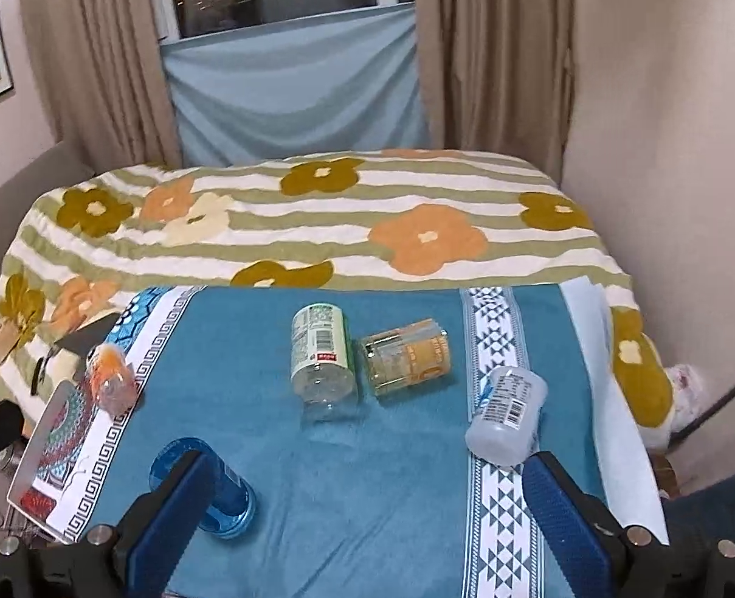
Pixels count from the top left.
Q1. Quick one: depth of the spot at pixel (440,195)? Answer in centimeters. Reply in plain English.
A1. Looks like 103.3 cm.

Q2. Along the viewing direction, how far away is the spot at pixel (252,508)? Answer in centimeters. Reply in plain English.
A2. About 28.6 cm from the camera.

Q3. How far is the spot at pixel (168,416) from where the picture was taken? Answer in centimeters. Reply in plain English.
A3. It's 37.4 cm away.

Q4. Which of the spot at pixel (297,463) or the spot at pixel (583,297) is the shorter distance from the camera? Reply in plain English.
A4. the spot at pixel (297,463)

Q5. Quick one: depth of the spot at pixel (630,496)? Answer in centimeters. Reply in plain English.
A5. Roughly 21.4 cm.

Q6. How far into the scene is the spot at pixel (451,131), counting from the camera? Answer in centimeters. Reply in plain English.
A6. 142.1 cm from the camera.

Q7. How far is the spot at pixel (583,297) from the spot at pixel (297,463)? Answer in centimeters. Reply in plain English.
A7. About 40.4 cm, straight-line.

